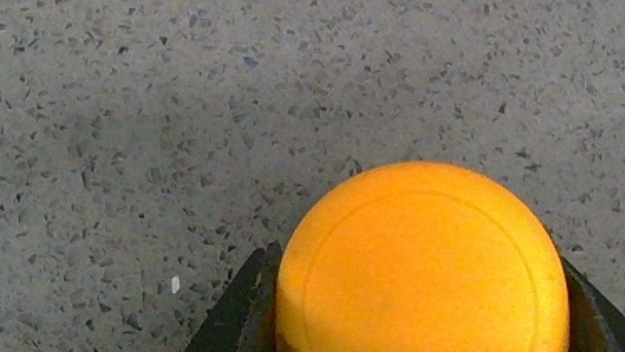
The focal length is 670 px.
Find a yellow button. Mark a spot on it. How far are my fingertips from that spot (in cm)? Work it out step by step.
Where the fingertips would meet: pixel (401, 242), depth: about 10.2 cm
Yellow button: pixel (421, 315), depth: about 8.0 cm
Forward = object depth - fingertip depth = 8.0 - 10.2 = -2.2 cm
Right of the fingertips: about 0.0 cm
Down from the fingertips: about 0.5 cm
Distance = sqrt(forward^2 + right^2 + down^2) = sqrt((-2.2)^2 + 0.0^2 + 0.5^2) = 2.3 cm
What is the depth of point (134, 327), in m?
0.143
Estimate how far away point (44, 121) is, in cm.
15.7
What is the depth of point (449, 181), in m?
0.088
